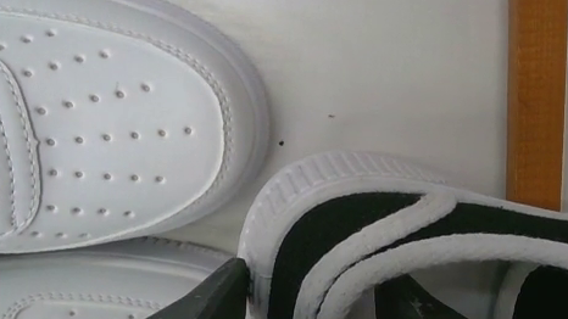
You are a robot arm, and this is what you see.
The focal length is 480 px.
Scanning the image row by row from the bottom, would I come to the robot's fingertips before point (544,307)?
no
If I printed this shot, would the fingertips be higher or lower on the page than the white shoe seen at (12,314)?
higher
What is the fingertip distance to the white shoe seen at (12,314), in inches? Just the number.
4.0
